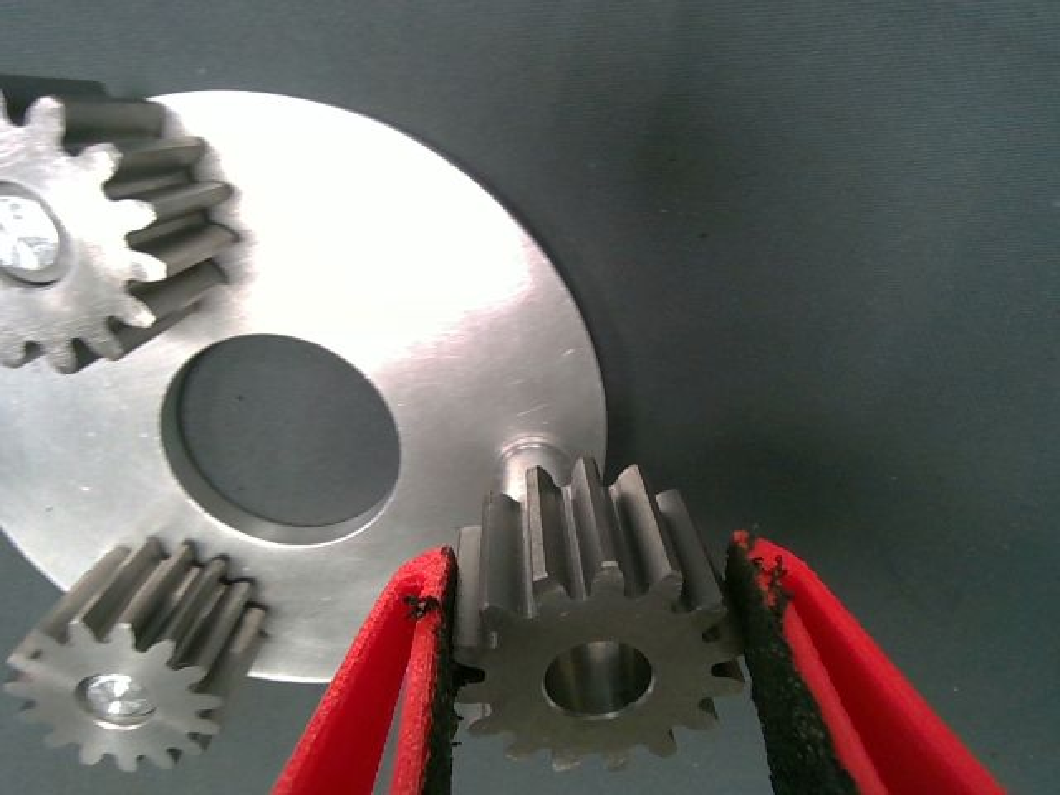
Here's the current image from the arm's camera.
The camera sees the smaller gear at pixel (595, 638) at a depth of 8.3cm.
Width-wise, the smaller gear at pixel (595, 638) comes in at 3.5cm.
